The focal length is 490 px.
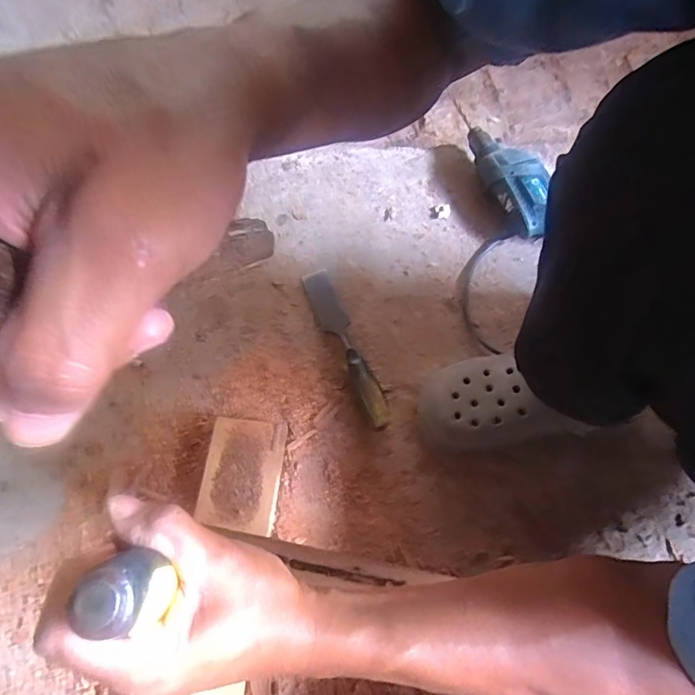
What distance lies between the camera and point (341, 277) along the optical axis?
686mm

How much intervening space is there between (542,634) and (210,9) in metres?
1.30

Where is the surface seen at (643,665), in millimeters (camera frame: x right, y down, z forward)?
(156, 167, 260)

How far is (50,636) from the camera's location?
0.19 metres

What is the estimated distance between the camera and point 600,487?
574 millimetres

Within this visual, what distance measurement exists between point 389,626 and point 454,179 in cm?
66.7

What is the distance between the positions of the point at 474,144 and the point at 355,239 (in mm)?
239

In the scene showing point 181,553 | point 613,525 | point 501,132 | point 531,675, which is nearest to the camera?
point 181,553

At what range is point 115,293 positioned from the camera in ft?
0.34

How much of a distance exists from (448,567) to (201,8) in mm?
1227

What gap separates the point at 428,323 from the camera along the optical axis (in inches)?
26.16

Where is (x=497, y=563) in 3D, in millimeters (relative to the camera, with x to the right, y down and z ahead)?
(162, 233, 534)

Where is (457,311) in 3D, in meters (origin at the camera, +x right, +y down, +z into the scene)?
(0.150, -0.049, 0.674)

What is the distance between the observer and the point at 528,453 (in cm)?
58.3

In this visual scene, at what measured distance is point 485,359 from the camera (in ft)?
1.94

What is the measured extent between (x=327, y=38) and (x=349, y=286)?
49.2 cm

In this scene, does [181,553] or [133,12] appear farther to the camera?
[133,12]

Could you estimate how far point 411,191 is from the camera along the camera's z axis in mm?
759

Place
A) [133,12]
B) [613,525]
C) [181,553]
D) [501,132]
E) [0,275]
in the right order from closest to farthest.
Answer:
[0,275]
[181,553]
[613,525]
[501,132]
[133,12]

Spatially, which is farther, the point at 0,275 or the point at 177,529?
the point at 177,529

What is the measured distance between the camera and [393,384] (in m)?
0.62

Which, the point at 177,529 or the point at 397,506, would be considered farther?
the point at 397,506

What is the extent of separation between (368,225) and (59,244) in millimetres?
654
